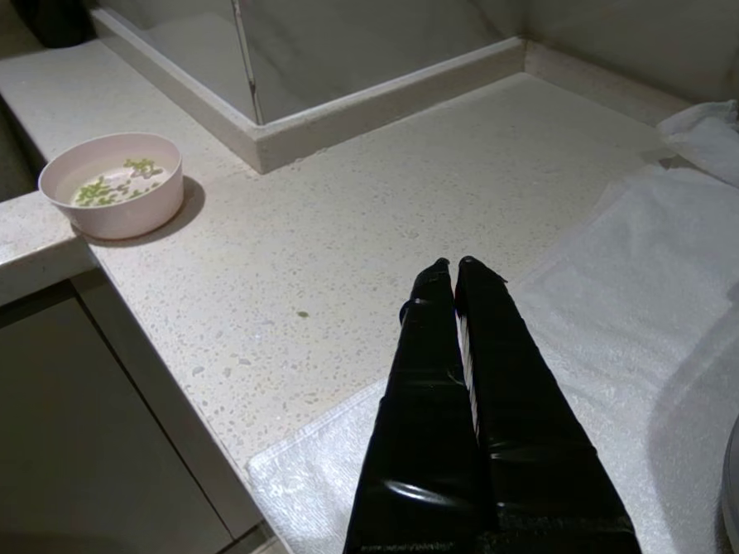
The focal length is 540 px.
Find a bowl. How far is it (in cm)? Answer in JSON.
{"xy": [112, 183], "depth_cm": 50.3}
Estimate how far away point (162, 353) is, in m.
0.388
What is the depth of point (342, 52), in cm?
54.8
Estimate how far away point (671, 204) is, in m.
0.489
